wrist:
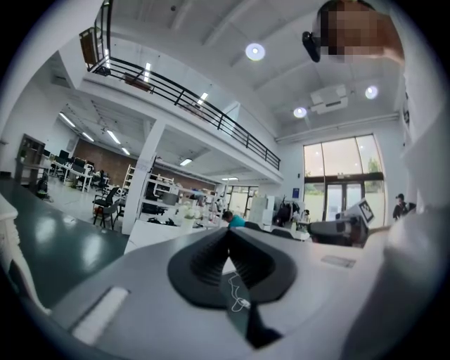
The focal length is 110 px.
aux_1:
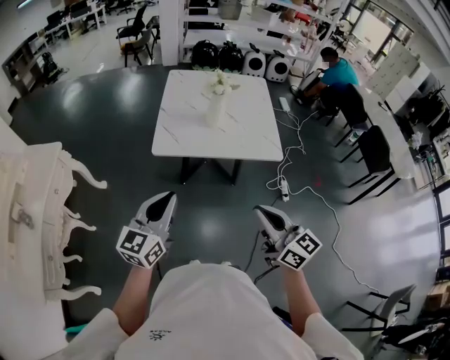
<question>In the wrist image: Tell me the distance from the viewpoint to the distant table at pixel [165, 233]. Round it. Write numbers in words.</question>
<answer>seventy-five centimetres</answer>
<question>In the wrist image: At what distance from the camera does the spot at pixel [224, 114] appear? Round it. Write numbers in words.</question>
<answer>three hundred eleven centimetres</answer>
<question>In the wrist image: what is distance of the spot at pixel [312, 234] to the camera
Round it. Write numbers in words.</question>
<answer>eighteen centimetres</answer>
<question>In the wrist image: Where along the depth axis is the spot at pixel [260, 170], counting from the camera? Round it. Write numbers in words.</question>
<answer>three hundred ninety-three centimetres</answer>
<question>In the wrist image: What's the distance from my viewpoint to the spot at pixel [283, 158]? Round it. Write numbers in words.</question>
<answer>five hundred thirty-three centimetres</answer>
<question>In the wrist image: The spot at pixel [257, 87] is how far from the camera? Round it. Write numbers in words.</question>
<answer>three hundred ninety-three centimetres</answer>
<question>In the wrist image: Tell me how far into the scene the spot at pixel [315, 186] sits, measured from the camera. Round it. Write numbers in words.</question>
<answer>three hundred ninety-six centimetres</answer>
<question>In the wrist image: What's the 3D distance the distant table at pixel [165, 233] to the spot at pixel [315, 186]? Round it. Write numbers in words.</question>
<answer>five hundred sixty centimetres</answer>
